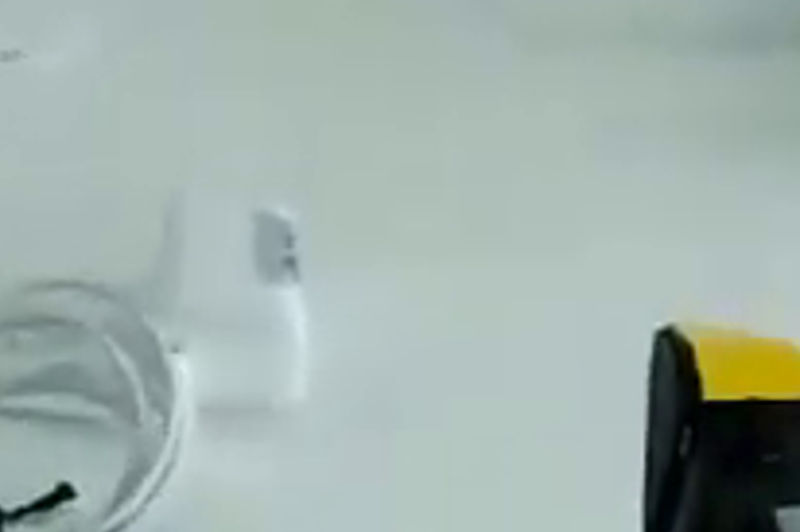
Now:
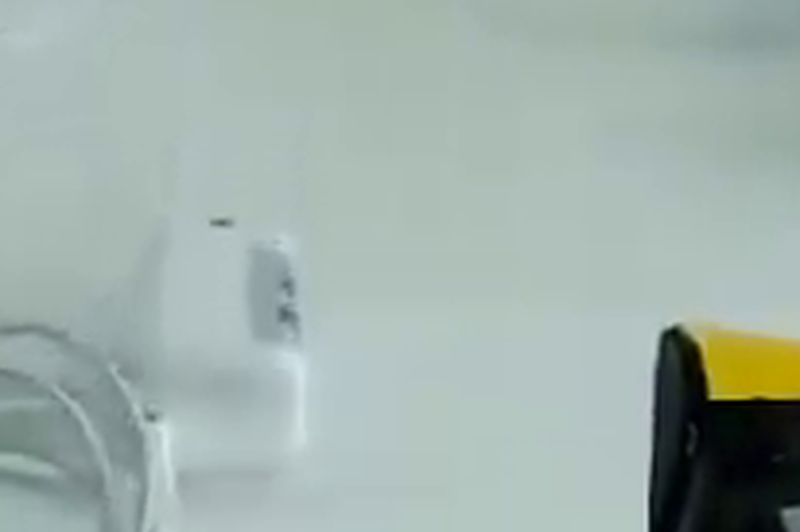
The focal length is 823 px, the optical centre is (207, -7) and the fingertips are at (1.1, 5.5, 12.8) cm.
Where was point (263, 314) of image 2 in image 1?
[268, 264]
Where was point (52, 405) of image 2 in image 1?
[88, 347]
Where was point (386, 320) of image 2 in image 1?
[381, 287]
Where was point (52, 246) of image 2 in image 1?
[81, 233]
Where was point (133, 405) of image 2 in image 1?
[160, 341]
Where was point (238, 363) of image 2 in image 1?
[249, 317]
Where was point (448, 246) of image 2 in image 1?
[438, 226]
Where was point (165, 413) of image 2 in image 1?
[186, 349]
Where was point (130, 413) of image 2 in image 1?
[157, 348]
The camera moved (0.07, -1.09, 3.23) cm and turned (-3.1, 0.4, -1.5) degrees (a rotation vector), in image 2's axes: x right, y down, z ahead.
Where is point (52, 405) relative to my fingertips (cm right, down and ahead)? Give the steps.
Match in image 1: (88, 347)
Lens distortion: too large to triangulate
Depth by eye ≈ 15.2 cm
Right of the camera ≈ -3.2 cm
Down from the camera ≈ 8.5 cm
From the fingertips = (right, down, depth) − fingertips = (-3.2, 8.5, 15.2) − (1.1, 5.5, 12.8) = (-4.3, 3.0, 2.4) cm
Would the fingertips close on that exact spot? no
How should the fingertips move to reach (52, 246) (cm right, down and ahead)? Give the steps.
Match in image 1: (81, 233)
Lens distortion: small
Without the rotation = (81, 233) rotated by (3.1, -0.4, 1.5) degrees = (71, 182)
Disparity in y = 182 − 246 = -64 px
Pixels from centre = 182 − (-7) = 189 px
Depth = (focal length × move down − pixels from centre × move ahead) / disparity = (823 × (-1.09) − 189 × 3.23) / (-64) = (-897.07 − 610.47) / (-64) = -1507.54 / (-64) = 23.6 cm
Right of the camera ≈ -4.7 cm
Down from the camera ≈ 7.6 cm
From the fingertips = (right, down, depth) − fingertips = (-4.7, 7.6, 23.6) − (1.1, 5.5, 12.8) = (-5.8, 2.1, 10.8) cm
Would the fingertips close on that exact spot? no
